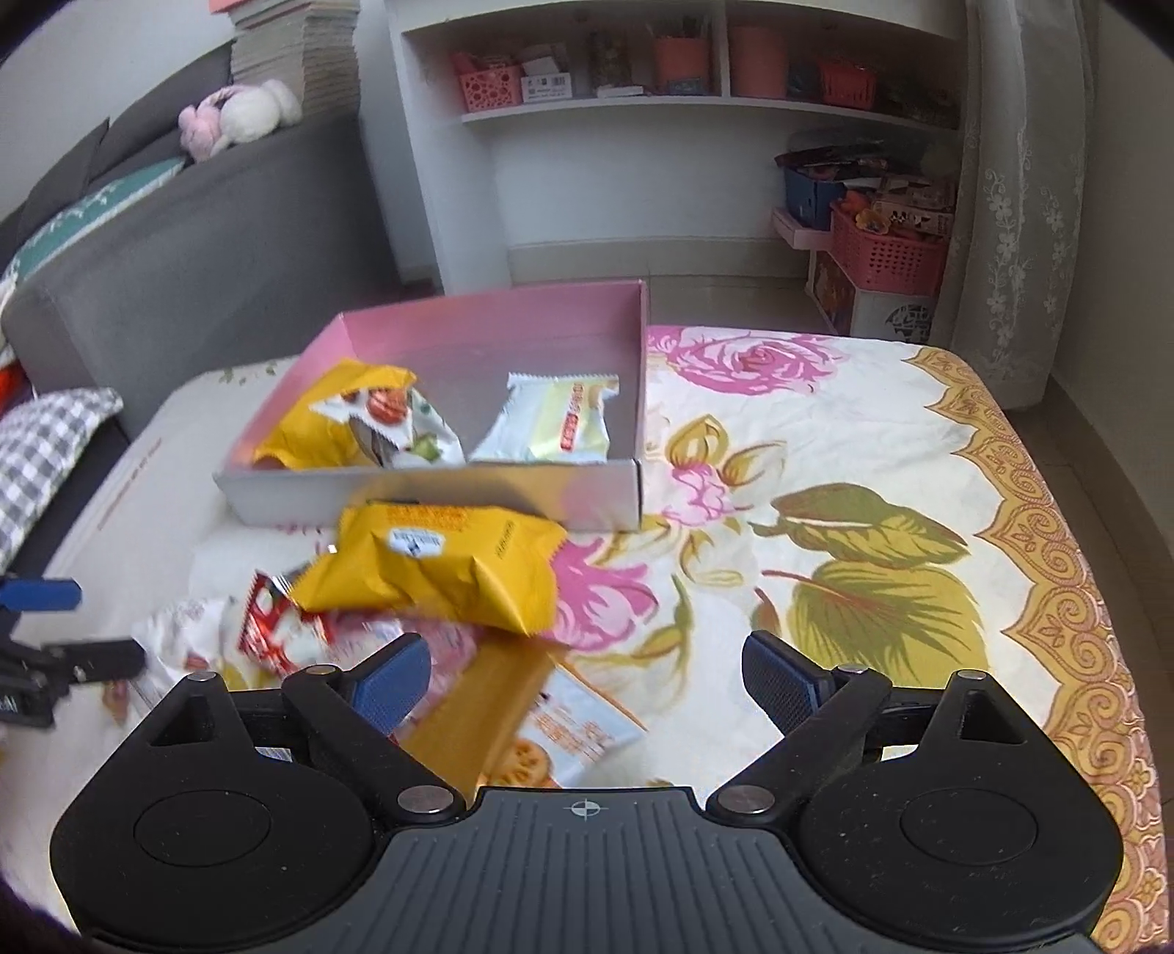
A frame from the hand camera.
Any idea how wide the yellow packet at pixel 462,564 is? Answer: 4.9 centimetres.
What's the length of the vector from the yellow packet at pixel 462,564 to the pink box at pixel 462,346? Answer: 25.6 centimetres.
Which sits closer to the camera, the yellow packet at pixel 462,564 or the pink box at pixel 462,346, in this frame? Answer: The yellow packet.
